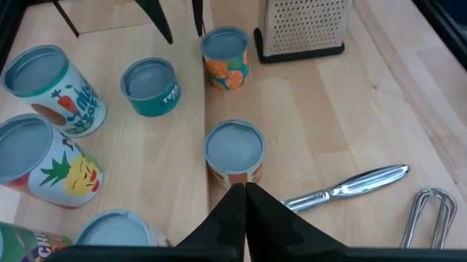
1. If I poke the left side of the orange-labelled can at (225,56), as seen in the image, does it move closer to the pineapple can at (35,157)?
No
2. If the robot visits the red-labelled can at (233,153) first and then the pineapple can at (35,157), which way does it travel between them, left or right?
Left
